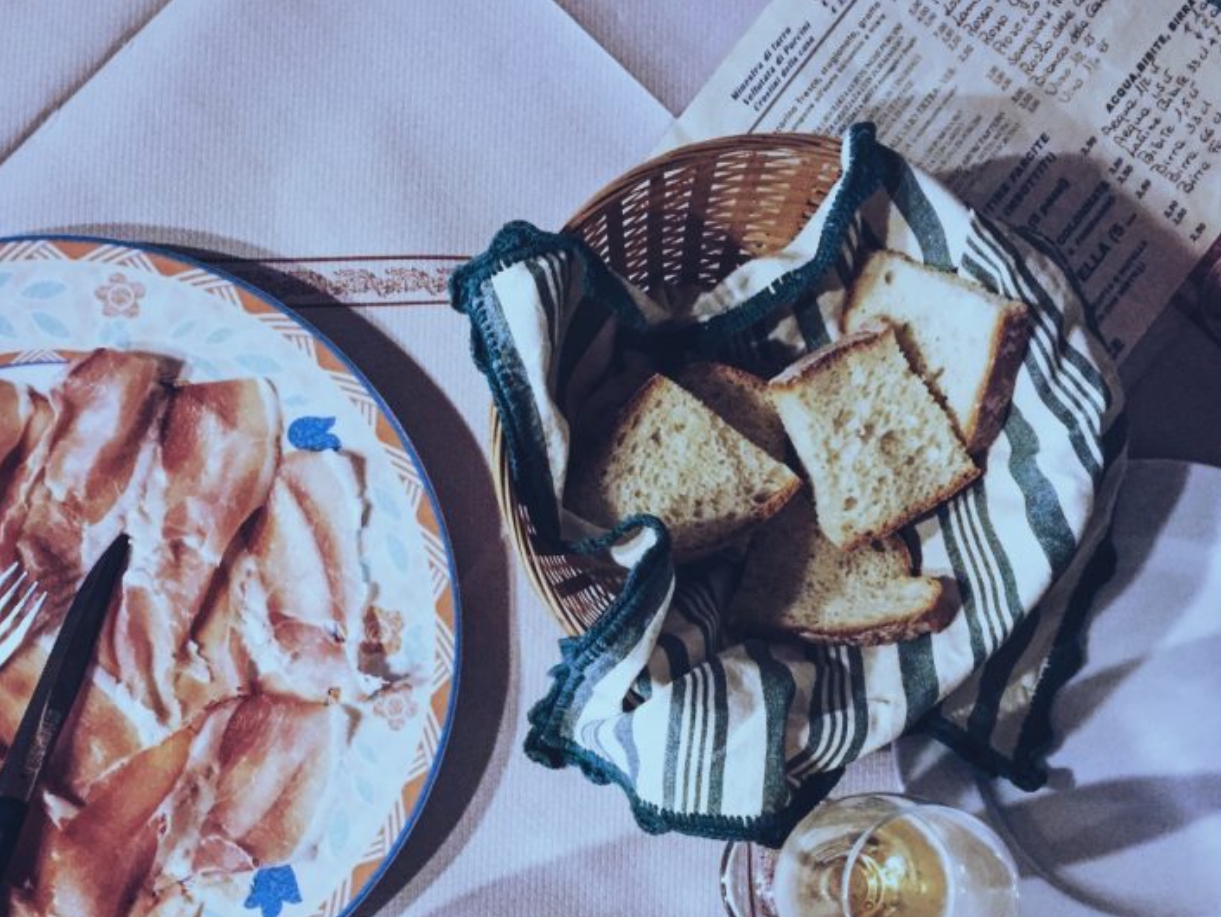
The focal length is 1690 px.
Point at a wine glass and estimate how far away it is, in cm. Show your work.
Position in the image: (877, 890)
Edges: (722, 883), (1016, 897)
Size in the image = sqrt((1016 - 722)**2 + (897 - 883)**2) = 294 px
Actual size ~ 10.3 cm
Distance from the camera = focal length * actual size / size in the image = 1690 * 10.3 / 294 = 59.2 cm
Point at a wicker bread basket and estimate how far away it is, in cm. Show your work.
Position in the image: (661, 258)
Edges: (530, 580), (746, 137)
Size in the image = sqrt((746 - 530)**2 + (580 - 137)**2) = 493 px
Actual size ~ 16.9 cm
Distance from the camera = focal length * actual size / size in the image = 1690 * 16.9 / 493 = 57.9 cm
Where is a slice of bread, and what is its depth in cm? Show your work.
Position in the image: (834, 585)
Edges: (744, 571), (958, 608)
Size in the image = sqrt((958 - 744)**2 + (608 - 571)**2) = 217 px
Actual size ~ 7.5 cm
Distance from the camera = focal length * actual size / size in the image = 1690 * 7.5 / 217 = 58.4 cm
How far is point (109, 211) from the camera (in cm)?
64.0
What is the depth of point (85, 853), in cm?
61.0
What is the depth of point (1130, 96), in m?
0.633
